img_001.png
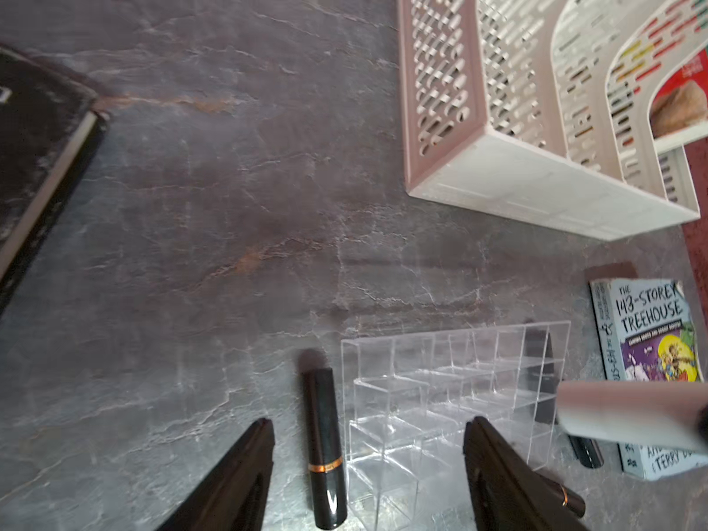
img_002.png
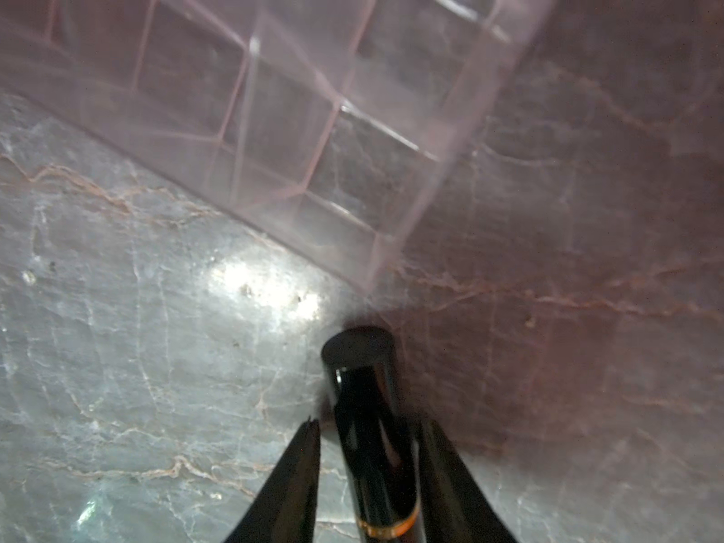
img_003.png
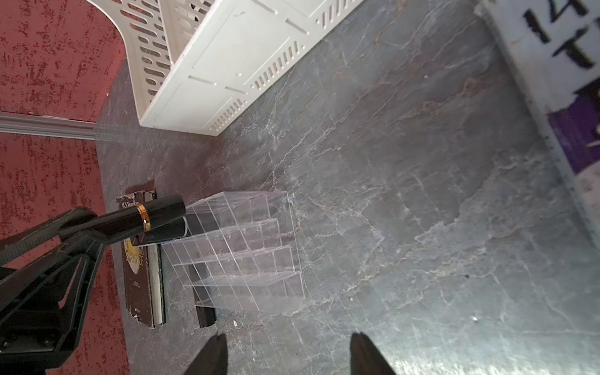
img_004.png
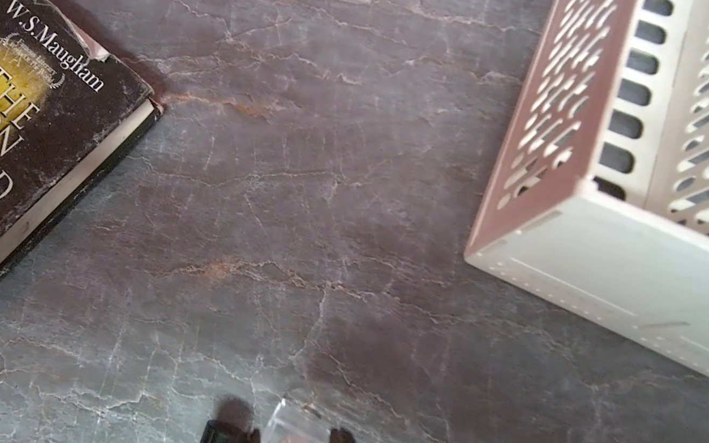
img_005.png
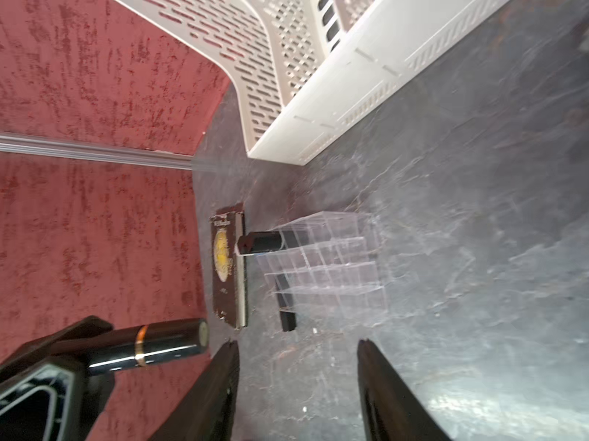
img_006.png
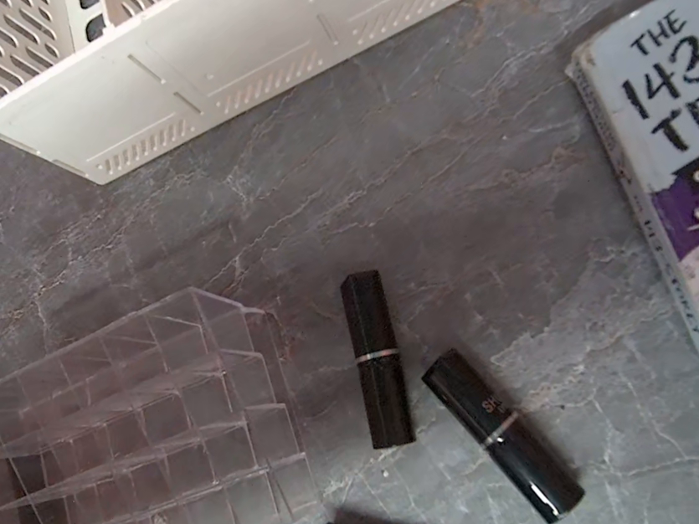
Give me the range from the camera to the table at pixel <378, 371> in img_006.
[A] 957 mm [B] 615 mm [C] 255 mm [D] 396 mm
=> [C] 255 mm
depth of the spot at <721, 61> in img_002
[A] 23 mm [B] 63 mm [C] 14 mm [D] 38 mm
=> [B] 63 mm
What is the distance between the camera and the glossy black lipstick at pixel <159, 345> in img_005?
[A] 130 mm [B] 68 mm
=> [A] 130 mm
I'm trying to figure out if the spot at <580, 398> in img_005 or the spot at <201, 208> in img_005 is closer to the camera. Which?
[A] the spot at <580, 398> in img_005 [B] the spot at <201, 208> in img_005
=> [A] the spot at <580, 398> in img_005
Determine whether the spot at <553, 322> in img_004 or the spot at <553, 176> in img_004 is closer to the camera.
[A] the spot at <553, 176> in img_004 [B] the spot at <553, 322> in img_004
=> [A] the spot at <553, 176> in img_004
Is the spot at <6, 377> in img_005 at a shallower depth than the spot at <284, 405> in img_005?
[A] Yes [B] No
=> [A] Yes
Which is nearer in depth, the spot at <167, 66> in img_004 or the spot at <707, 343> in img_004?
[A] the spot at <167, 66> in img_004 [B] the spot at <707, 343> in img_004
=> [B] the spot at <707, 343> in img_004
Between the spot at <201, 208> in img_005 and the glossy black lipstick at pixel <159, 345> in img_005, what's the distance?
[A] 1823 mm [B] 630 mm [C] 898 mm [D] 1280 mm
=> [B] 630 mm
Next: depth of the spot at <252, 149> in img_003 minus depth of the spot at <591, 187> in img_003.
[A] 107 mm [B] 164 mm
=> [B] 164 mm
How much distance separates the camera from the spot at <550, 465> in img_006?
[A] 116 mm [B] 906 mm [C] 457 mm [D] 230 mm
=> [D] 230 mm
